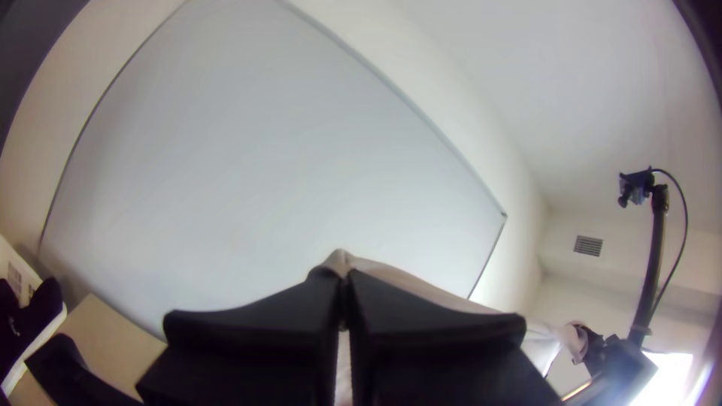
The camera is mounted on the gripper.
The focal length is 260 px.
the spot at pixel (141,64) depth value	61.0 centimetres
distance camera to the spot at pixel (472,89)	108.7 centimetres
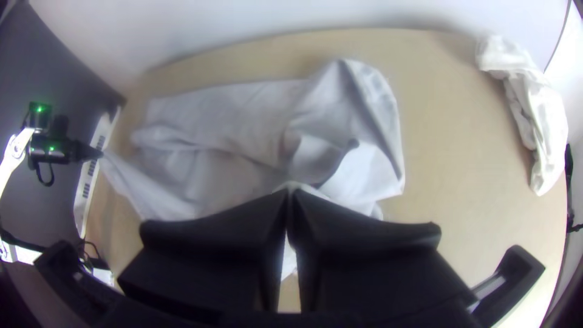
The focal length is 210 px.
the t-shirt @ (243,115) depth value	32.5 centimetres
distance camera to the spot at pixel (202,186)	29.8 centimetres
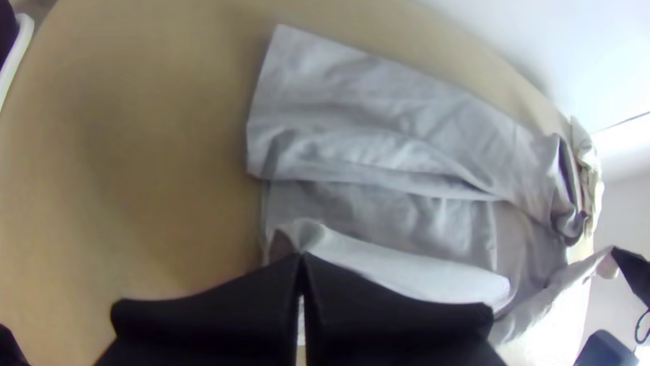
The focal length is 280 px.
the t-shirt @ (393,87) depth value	27.2 centimetres
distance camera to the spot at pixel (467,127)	30.5 centimetres
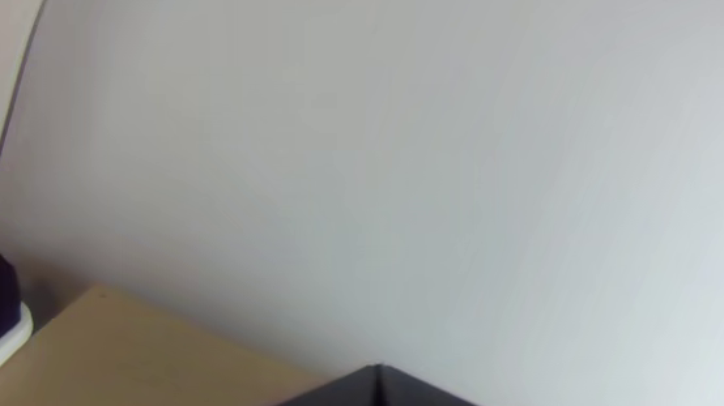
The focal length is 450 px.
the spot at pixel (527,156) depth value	68.0 centimetres
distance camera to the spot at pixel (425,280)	71.0 centimetres
